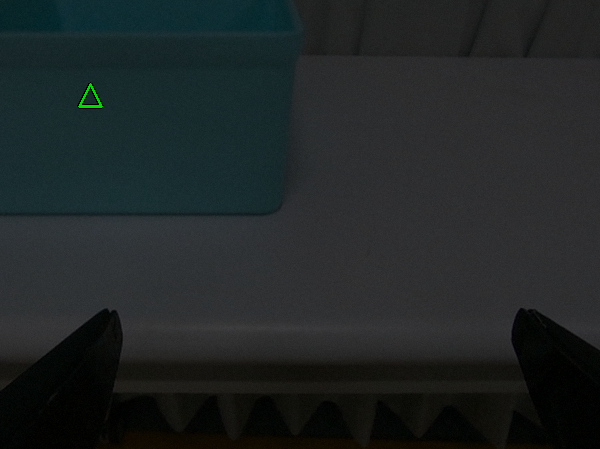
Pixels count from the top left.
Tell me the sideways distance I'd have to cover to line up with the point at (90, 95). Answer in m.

0.105 m left

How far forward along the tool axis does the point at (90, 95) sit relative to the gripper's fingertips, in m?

Roughly 0.185 m

